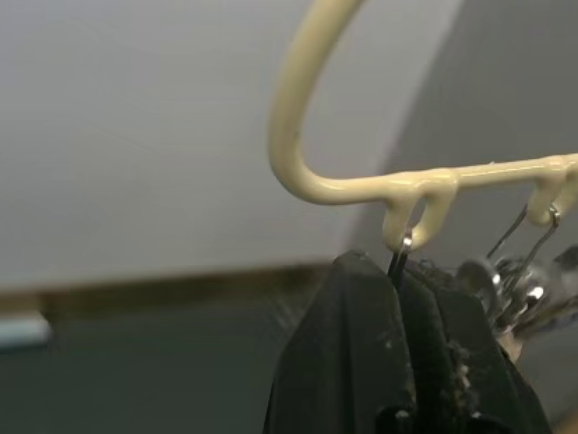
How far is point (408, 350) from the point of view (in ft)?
0.234

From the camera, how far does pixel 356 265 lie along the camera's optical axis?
8.3 centimetres

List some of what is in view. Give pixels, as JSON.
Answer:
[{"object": "end clip", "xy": [395, 258]}]

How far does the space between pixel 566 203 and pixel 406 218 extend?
53 millimetres

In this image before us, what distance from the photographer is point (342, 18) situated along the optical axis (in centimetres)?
7.8

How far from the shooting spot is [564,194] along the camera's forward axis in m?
0.122

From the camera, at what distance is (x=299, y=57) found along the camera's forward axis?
0.079 m

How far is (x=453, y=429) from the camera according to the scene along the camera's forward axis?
0.203 feet

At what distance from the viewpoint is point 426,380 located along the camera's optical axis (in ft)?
0.221

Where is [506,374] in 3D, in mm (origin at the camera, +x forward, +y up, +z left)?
(67, -20, -27)

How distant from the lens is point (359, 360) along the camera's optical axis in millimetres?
65

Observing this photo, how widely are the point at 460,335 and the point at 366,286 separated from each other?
15 millimetres

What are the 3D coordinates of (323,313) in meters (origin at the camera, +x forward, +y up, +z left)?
(0.076, -0.013, -0.005)
